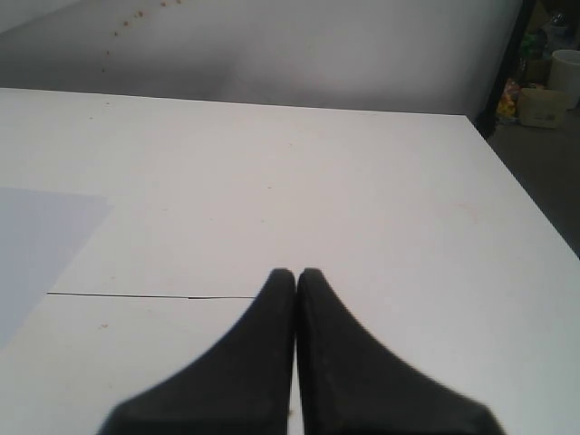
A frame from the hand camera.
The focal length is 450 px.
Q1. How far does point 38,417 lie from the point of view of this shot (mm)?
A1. 262

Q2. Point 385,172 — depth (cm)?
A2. 53.5

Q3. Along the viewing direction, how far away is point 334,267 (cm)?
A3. 38.8

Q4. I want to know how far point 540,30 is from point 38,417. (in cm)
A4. 394.3

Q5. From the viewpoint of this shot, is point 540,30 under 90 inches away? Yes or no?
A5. no

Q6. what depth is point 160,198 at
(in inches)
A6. 17.8

